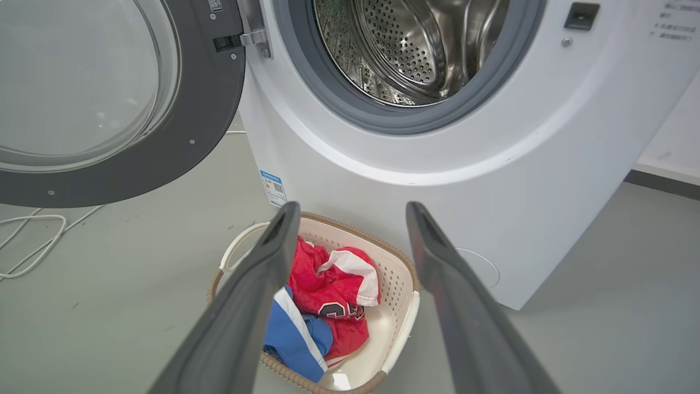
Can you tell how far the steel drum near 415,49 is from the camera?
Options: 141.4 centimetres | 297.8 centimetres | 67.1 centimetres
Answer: 67.1 centimetres
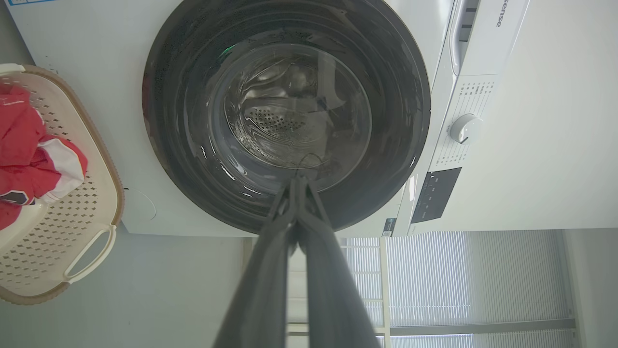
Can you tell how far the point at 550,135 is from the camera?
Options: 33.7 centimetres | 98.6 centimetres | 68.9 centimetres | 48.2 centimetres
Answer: 48.2 centimetres
